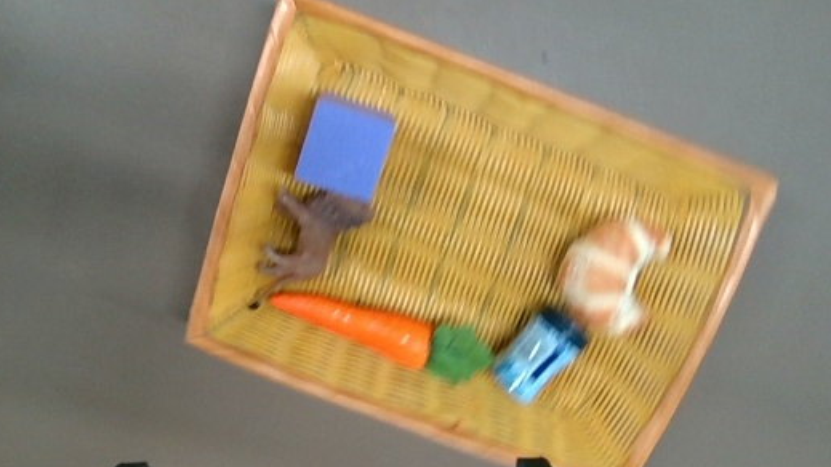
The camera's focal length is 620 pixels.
From this photo, how wide is the brown basket?
39.5 cm.
